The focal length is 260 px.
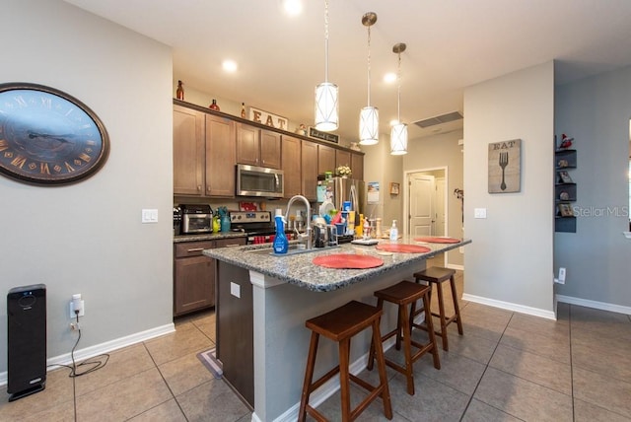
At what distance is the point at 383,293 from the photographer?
5.82ft

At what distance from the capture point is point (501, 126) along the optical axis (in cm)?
301

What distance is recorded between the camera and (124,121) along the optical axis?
218cm

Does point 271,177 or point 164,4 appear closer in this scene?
point 164,4

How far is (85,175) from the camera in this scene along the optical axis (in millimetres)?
1971

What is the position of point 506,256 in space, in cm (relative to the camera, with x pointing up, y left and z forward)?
(-53, -221, 301)

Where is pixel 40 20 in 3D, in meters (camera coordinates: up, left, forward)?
(1.35, 1.94, 1.84)

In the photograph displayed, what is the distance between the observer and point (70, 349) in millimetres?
1947

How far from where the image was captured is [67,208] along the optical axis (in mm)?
1924

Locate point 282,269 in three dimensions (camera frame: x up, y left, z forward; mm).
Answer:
(-271, 153, 1204)

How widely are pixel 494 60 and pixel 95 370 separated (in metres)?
4.44

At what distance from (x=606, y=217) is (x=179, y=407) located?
4.44 metres

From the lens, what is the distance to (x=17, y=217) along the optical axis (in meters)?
1.75

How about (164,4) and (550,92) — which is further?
(550,92)

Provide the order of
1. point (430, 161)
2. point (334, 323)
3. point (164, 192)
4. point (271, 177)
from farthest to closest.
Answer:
1. point (430, 161)
2. point (271, 177)
3. point (164, 192)
4. point (334, 323)

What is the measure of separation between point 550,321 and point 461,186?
2.80 meters

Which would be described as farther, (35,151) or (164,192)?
(164,192)

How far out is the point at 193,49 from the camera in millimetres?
2504

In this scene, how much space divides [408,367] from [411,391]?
0.48ft

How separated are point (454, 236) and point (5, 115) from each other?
6.06m

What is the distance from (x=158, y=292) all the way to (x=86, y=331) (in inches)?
21.0

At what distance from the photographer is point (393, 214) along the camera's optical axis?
5.41 m

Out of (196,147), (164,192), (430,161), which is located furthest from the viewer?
(430,161)
